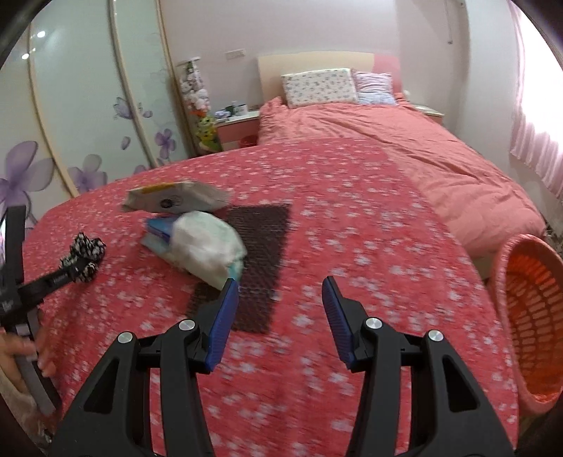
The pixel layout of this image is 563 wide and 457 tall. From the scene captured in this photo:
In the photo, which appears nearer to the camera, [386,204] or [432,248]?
[432,248]

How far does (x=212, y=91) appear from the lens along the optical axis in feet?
5.825

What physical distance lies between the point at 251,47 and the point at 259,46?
7.4 centimetres

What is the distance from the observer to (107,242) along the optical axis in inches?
10.34

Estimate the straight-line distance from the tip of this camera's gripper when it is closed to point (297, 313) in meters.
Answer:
0.045

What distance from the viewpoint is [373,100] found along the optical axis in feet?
5.254

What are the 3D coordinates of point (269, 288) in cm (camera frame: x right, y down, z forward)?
(-1.0, 5.1, 18.2)

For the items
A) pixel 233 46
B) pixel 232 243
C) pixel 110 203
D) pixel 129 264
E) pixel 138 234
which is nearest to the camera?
pixel 232 243

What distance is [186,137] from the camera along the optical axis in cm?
199.0

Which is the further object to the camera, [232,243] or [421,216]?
[421,216]

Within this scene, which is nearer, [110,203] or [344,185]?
[344,185]

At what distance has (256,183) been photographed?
31.3cm

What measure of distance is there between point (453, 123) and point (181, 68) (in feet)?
10.672

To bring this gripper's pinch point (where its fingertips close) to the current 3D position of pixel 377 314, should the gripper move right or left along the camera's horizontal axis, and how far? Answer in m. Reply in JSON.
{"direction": "right", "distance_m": 0.074}

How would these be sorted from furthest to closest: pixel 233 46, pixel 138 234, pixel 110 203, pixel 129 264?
pixel 233 46
pixel 110 203
pixel 138 234
pixel 129 264

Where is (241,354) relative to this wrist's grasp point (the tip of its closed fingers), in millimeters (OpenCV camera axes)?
(-31, 56, 11)

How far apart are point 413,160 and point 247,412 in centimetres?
105.2

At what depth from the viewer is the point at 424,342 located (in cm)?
5.8

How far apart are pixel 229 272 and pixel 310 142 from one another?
33.4cm

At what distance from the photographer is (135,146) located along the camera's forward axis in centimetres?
120.4

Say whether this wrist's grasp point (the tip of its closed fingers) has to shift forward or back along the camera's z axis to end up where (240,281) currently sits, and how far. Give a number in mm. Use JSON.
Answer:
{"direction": "forward", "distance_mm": 62}

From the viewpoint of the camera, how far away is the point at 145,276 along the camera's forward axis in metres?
0.205

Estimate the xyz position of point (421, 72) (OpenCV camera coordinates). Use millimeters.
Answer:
(1579, -1766, 1567)

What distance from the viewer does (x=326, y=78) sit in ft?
5.152

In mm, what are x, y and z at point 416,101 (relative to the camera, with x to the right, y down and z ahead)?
(1563, -1474, 1823)

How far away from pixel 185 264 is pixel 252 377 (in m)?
0.110

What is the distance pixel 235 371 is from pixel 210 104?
7.594 ft
